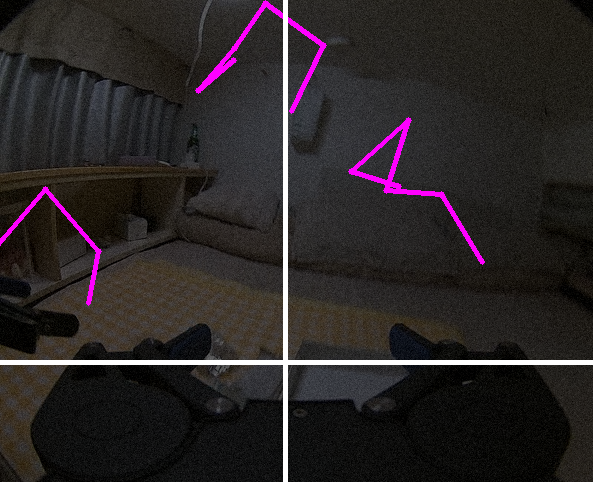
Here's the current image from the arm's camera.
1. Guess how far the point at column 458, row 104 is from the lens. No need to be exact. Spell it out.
one hundred seventeen centimetres
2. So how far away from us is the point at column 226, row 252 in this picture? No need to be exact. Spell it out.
one hundred nine centimetres
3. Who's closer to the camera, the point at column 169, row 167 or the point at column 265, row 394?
the point at column 265, row 394
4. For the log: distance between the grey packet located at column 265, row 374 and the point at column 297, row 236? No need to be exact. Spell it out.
seventy-three centimetres
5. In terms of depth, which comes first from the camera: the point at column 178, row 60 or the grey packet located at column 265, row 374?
the grey packet located at column 265, row 374
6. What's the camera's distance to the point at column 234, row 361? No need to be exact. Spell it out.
forty-seven centimetres
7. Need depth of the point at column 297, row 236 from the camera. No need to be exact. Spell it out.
one hundred eleven centimetres
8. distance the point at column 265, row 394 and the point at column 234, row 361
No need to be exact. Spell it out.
ten centimetres
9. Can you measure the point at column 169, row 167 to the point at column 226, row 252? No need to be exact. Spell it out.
forty-two centimetres
